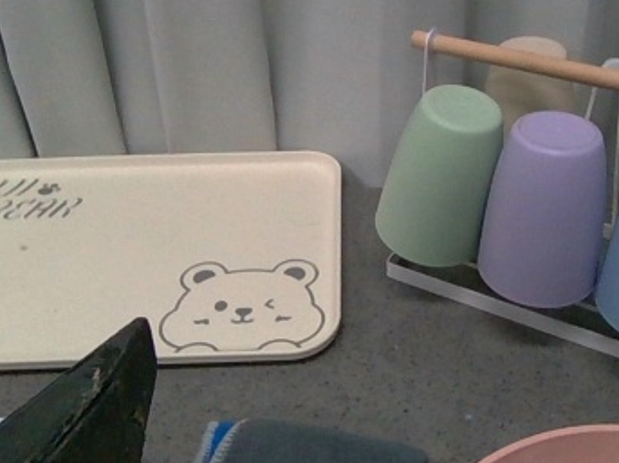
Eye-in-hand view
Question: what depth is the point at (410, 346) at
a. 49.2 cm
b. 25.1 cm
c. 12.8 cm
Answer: a.

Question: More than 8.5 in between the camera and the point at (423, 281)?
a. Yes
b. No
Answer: a.

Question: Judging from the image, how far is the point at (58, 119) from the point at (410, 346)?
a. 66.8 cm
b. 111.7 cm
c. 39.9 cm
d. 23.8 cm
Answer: c.

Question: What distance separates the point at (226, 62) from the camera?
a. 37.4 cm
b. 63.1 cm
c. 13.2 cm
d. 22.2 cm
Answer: b.

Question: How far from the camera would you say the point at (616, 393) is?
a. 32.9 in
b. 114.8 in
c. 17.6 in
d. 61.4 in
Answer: c.

